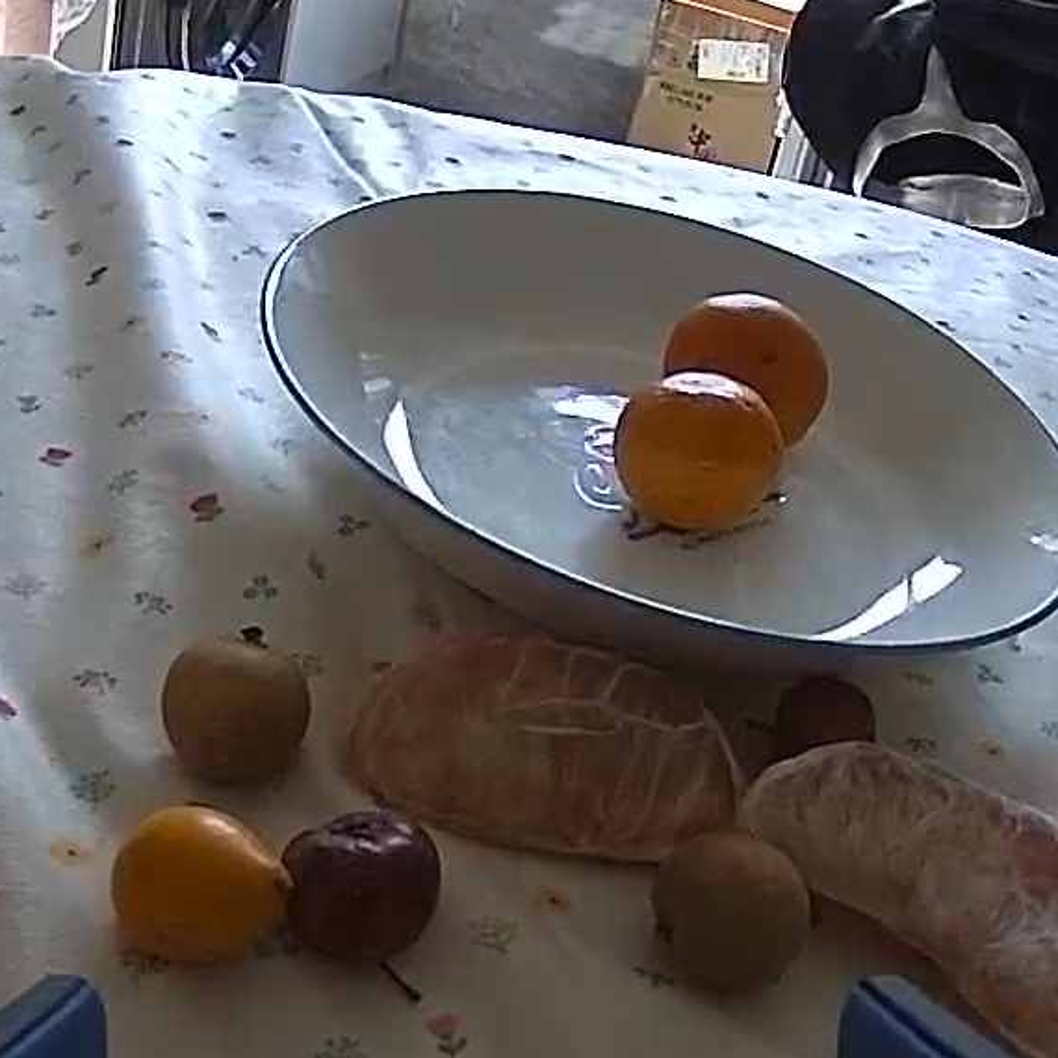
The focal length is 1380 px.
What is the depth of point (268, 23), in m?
1.975
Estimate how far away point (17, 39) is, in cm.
123.3
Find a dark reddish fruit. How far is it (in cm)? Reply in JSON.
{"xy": [366, 875], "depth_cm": 21.3}
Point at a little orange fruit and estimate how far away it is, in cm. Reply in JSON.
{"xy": [696, 438], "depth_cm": 31.3}
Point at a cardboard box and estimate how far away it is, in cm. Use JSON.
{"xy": [717, 45], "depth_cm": 232.8}
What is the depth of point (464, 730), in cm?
24.9
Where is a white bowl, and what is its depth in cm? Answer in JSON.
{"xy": [459, 338], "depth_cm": 36.5}
